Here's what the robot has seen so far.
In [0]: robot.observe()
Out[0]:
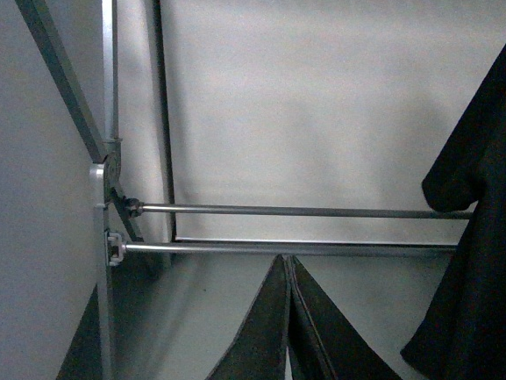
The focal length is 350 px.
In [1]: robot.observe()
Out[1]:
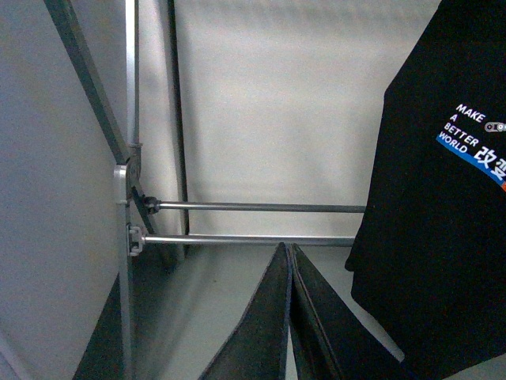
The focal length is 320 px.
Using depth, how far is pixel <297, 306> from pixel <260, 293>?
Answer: 0.013 m
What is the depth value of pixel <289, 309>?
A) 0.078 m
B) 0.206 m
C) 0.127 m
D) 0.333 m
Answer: A
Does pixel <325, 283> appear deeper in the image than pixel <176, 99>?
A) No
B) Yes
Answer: A
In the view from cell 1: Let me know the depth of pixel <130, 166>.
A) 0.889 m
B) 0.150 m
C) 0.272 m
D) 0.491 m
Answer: A
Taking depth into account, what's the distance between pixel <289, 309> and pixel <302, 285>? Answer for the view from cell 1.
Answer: 0.007 m
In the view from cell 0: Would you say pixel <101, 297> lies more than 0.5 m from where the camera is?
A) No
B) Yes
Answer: B
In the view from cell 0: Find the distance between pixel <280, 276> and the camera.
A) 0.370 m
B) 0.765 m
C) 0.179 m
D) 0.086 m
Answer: D
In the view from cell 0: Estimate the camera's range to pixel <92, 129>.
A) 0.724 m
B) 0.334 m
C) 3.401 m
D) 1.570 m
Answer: A
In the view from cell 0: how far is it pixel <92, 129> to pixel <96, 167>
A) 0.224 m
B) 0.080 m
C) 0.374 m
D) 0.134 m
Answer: D
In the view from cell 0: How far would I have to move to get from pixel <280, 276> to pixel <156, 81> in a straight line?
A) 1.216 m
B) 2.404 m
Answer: A
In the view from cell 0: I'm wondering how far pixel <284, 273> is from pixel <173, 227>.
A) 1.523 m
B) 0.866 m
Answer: A
